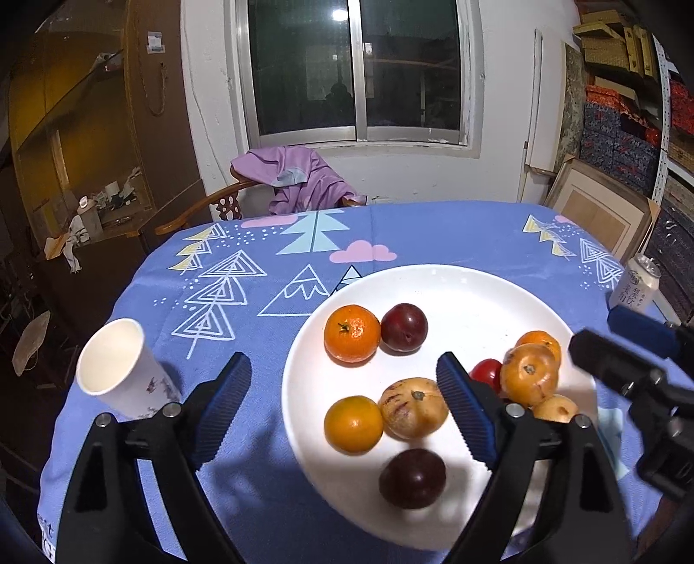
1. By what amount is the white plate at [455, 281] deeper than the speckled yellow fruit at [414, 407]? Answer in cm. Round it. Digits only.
12
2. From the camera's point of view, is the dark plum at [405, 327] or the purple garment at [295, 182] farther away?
purple garment
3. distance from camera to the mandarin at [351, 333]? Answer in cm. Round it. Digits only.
20
